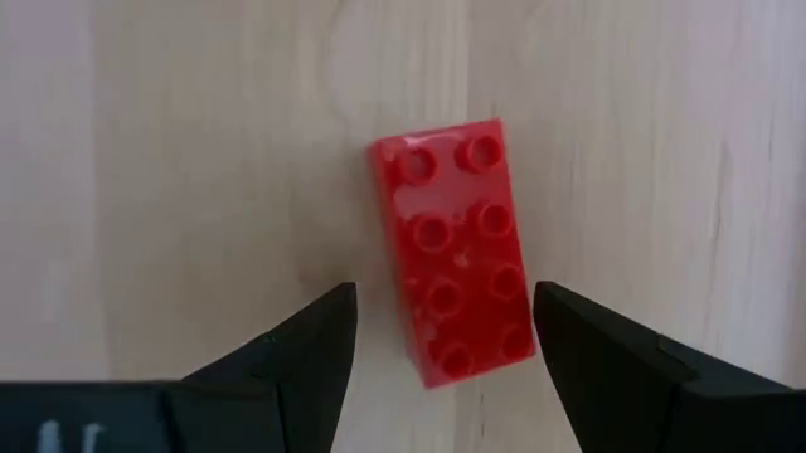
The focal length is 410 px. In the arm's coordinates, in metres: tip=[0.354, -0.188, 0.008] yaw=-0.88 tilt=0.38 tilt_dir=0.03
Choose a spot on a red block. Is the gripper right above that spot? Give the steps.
Red block: pixel (437, 167)
Where the gripper would land: (444, 299)
Error right in the image ≈ -0.007 m
Error up in the image ≈ 0.033 m
Image right, in the arm's axes = (cos(yaw), sin(yaw)) = (cos(-0.88), sin(-0.88)) = (0.637, -0.771)
Image up, in the arm's axes = (-sin(yaw), cos(yaw)) = (0.771, 0.637)
Move = error right × image right + error up × image up = -0.007 × (0.637, -0.771) + 0.033 × (0.771, 0.637) = (0.021, 0.026) m
Target = tip + move = (0.354, -0.188) + (0.021, 0.026) = (0.375, -0.162) m
Distance to move = √(0.021² + 0.026²) = 0.033 m
Lined up (within 0.02 m)? 0.033 ≥ 0.02, so no
